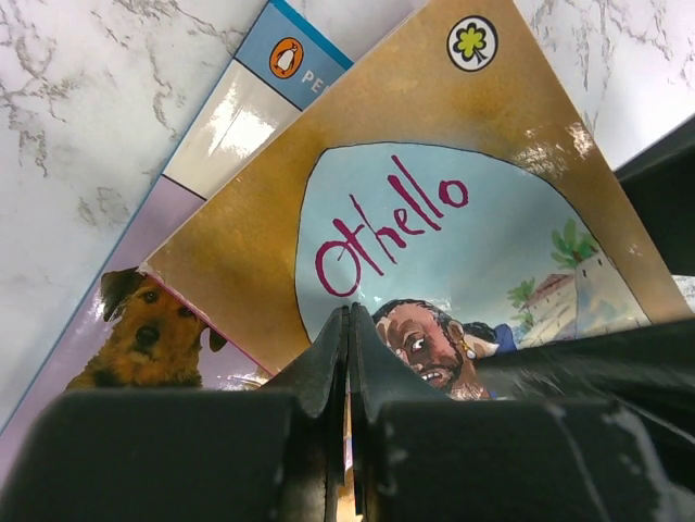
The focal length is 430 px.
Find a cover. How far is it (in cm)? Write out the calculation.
Position in the image: (442, 195)
Endpoints: (239, 345), (591, 139)
Size in pixels = √((591 − 239)² + (345 − 139)²) = 408 px
Actual size ≈ 13.1 cm
Depth = focal length × actual size ÷ size in pixels = 430 × 13.1 ÷ 408 = 13.8 cm
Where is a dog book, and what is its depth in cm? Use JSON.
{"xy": [131, 336], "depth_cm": 13.3}
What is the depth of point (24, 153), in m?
0.116
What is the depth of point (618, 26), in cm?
18.3
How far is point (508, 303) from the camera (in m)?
0.151
